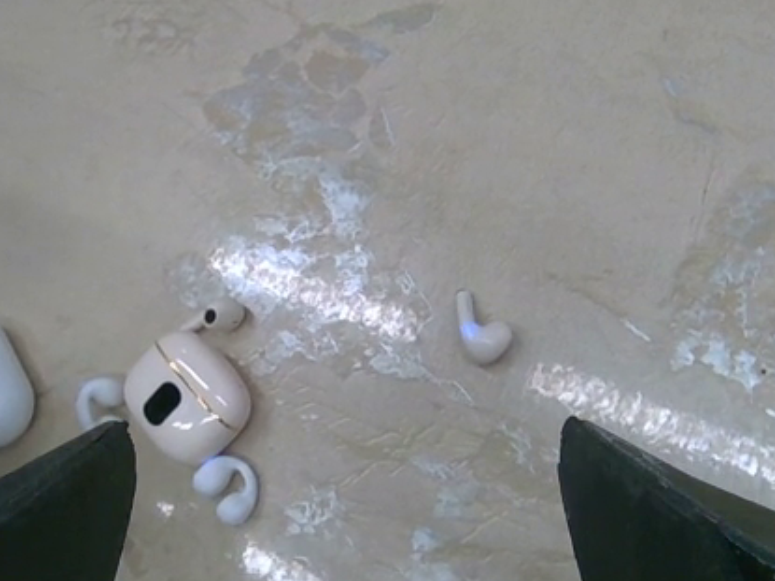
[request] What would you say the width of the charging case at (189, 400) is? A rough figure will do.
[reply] The charging case at (189, 400): about 2 inches.
